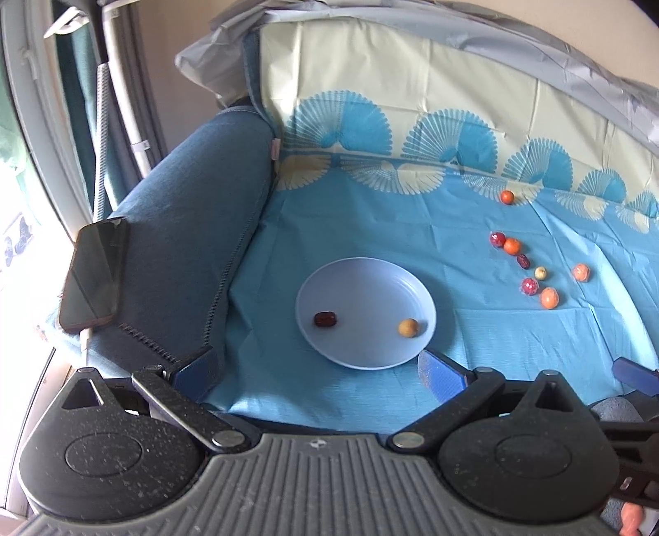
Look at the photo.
the point at column 467, row 217 vs the point at column 284, row 453 farther: point at column 467, row 217
farther from camera (the point at column 548, row 441 vs the point at column 363, row 150): point at column 363, row 150
the point at column 284, row 453 distance from the point at column 531, row 323 (millimeters): 498
